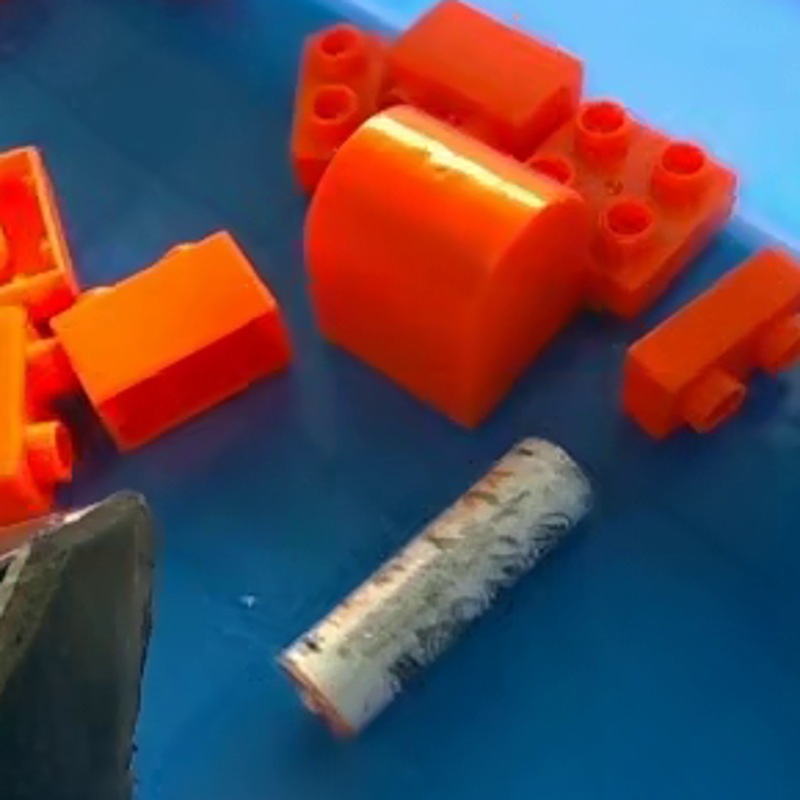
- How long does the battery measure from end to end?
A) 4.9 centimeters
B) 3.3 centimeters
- A
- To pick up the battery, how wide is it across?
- 1.3 centimeters.
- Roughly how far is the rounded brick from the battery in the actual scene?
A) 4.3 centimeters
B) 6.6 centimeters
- A
